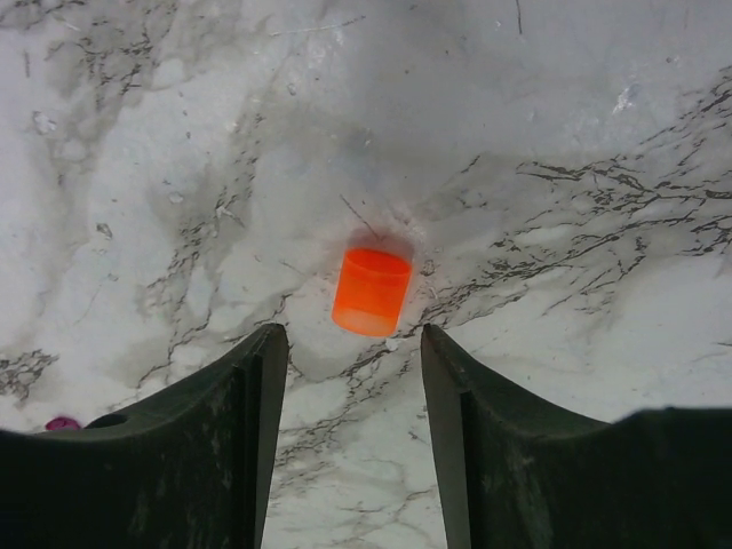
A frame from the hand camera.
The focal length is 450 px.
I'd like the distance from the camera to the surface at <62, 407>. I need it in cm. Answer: 27.4 centimeters
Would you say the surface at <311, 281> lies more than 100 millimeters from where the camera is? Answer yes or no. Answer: yes
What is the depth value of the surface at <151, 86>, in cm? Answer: 15.2 centimeters
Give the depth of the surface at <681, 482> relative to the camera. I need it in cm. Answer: 3.0 centimeters
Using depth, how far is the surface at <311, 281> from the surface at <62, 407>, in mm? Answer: 202 millimeters
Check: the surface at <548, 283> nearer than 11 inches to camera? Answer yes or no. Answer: yes
